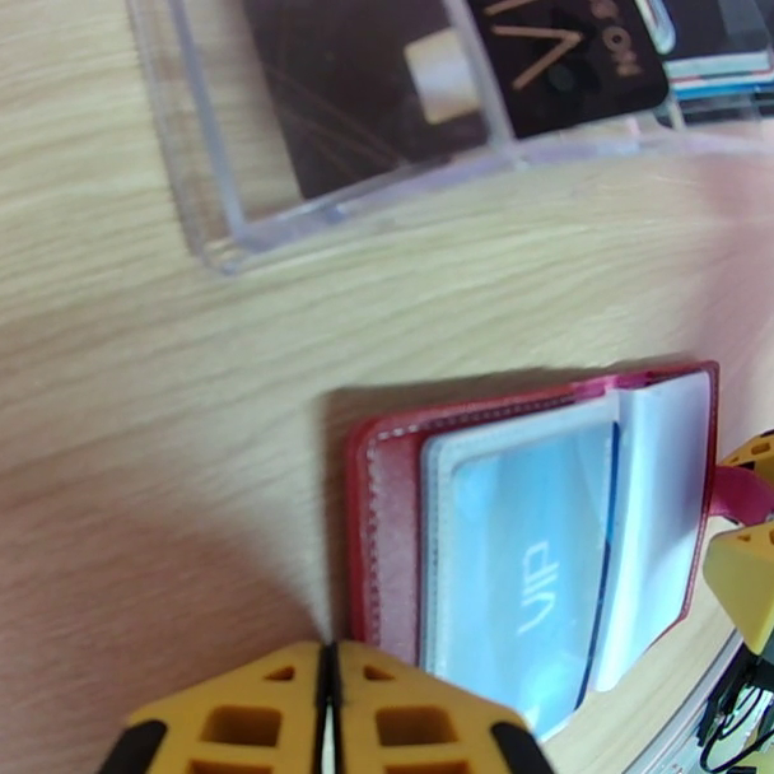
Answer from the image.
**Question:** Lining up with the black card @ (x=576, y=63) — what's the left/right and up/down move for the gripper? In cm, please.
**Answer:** right 2.5 cm, up 9.6 cm

